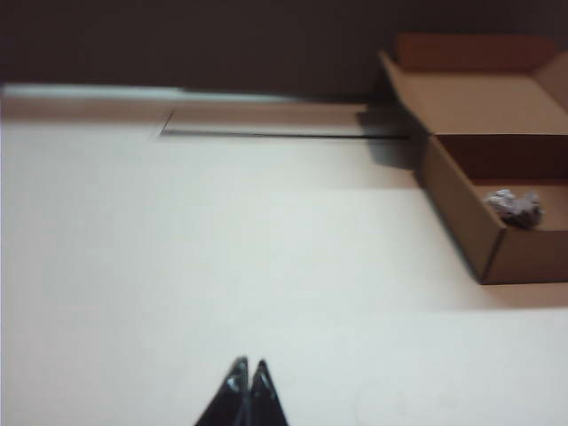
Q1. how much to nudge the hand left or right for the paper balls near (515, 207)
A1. Roughly 9.6 inches to the right.

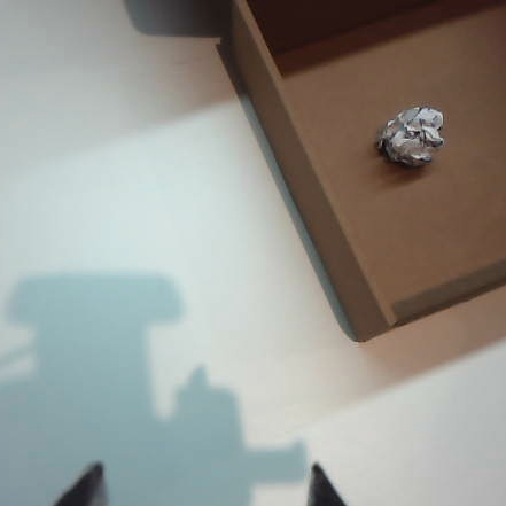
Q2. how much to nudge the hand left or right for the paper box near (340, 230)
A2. Roughly 1.8 inches to the right.

